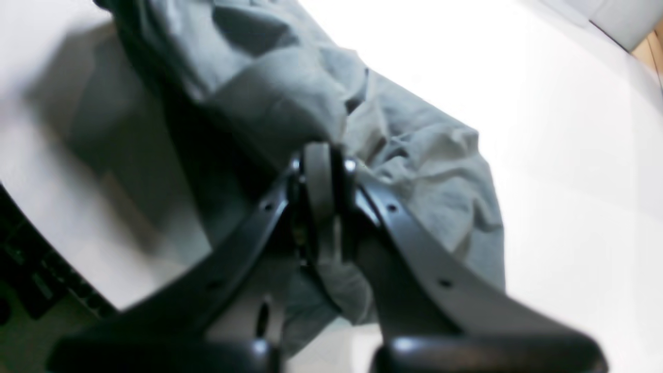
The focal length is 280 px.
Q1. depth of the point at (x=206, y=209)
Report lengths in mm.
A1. approx. 211 mm

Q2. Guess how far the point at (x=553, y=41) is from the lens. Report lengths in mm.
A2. approx. 470 mm

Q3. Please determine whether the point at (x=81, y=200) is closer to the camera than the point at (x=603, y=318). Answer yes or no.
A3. yes

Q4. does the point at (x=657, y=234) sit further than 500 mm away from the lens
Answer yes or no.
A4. no

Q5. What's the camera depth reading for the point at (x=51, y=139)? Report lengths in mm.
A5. approx. 220 mm

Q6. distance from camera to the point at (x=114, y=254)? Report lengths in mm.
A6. approx. 197 mm

